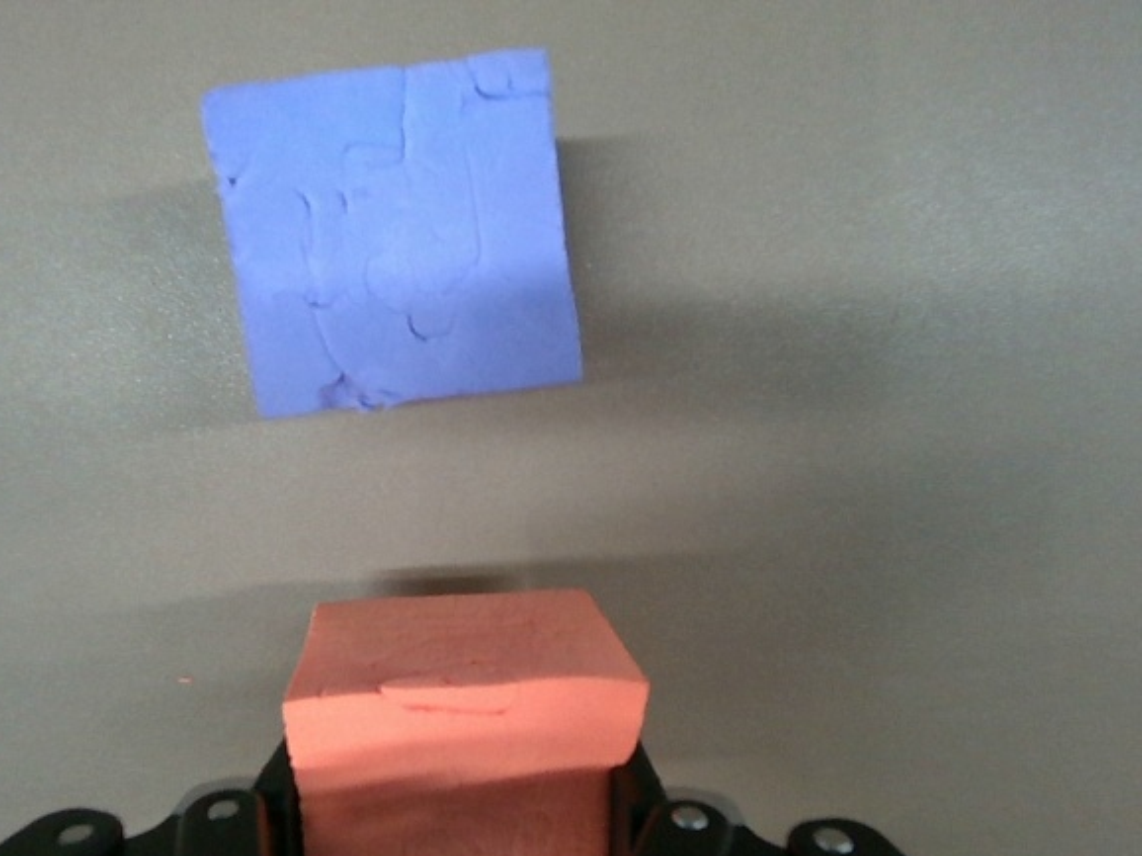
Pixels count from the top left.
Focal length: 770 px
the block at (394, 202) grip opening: 2 in
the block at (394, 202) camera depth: 5 in
